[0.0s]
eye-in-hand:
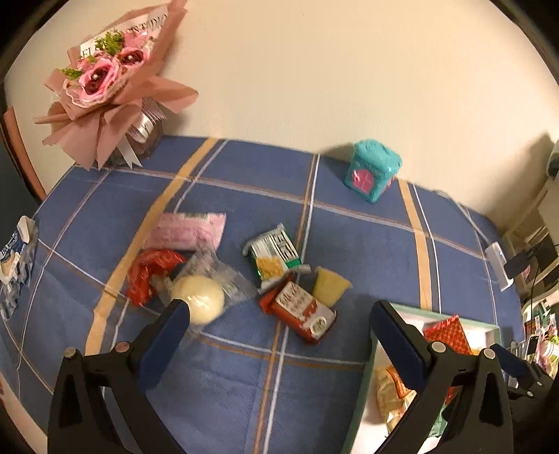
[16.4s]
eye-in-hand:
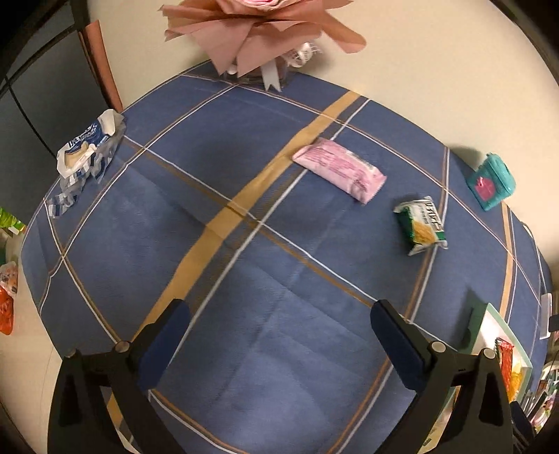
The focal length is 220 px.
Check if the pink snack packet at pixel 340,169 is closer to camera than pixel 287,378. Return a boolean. false
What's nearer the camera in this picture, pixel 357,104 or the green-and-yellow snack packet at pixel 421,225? the green-and-yellow snack packet at pixel 421,225
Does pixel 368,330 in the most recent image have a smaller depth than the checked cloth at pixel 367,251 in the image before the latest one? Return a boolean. true
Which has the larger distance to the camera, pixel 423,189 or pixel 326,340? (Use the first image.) pixel 423,189
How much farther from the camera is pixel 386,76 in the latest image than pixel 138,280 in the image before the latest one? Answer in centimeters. 9.6cm
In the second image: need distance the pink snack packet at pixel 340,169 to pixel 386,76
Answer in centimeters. ~29.4cm
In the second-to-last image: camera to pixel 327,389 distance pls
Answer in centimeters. ~18.8cm
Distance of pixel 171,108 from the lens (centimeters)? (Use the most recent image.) ~31.5cm
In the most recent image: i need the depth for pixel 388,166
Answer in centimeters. ~27.0cm
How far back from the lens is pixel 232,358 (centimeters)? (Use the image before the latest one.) ~20.1cm
